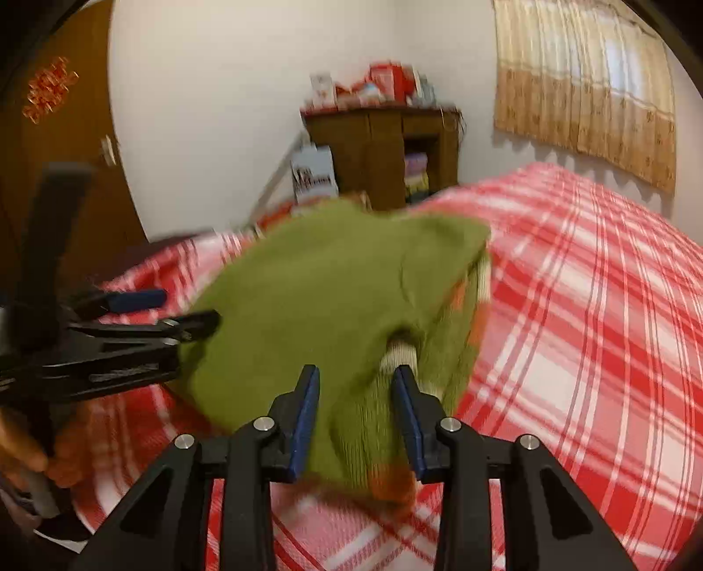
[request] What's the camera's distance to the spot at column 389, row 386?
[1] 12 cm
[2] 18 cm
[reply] [1] 12 cm
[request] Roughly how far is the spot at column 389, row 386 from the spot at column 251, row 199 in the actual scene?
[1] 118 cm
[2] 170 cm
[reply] [2] 170 cm
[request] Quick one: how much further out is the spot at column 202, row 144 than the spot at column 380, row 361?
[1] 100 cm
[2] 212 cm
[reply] [1] 100 cm
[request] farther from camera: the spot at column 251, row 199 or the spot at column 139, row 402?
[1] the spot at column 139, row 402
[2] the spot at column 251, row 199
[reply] [2] the spot at column 251, row 199
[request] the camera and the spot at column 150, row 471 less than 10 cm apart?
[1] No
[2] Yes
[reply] [2] Yes
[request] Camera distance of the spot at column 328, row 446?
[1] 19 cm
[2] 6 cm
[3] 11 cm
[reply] [3] 11 cm
